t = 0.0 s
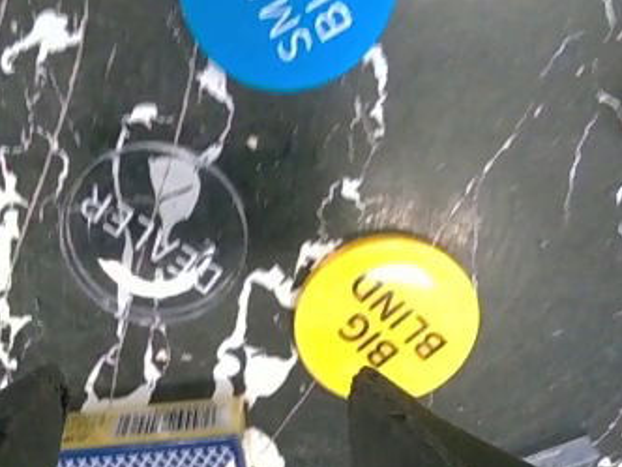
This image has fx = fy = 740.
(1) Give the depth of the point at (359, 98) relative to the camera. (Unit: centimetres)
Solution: Approx. 18.9 cm
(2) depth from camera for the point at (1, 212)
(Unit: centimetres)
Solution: Approx. 19.1 cm
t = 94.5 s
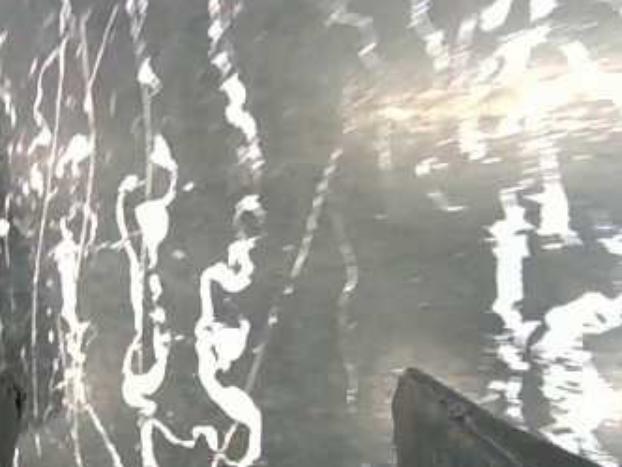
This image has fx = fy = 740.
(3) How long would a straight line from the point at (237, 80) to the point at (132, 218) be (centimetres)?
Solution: Approx. 7.5 cm
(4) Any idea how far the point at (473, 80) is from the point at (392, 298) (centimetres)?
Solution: Approx. 8.6 cm
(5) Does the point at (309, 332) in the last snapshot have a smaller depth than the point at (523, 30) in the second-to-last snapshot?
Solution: No
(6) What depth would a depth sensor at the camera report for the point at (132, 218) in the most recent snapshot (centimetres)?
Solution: Approx. 31.9 cm
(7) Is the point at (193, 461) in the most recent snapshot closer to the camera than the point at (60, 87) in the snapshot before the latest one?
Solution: No
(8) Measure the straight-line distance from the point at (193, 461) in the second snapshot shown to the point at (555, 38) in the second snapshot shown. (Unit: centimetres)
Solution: Approx. 22.2 cm
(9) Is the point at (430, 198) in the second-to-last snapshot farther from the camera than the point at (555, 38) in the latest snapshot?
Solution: No
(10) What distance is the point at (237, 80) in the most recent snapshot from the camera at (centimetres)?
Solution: Approx. 30.3 cm
